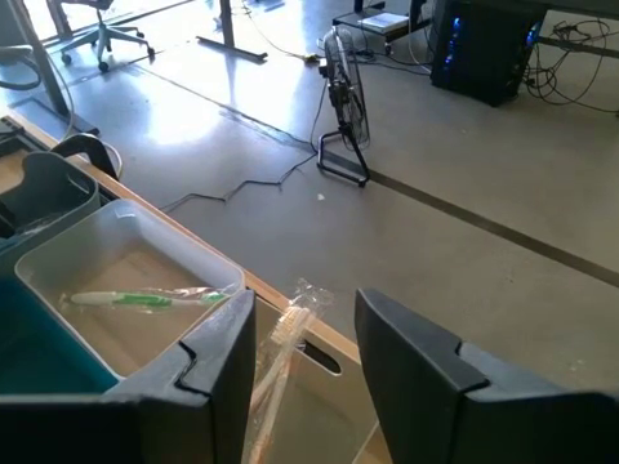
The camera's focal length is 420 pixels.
[request] Please say distance from gripper finger tip until the green toothbrush seen at (137, 299). [cm]
[reply] 31.5 centimeters
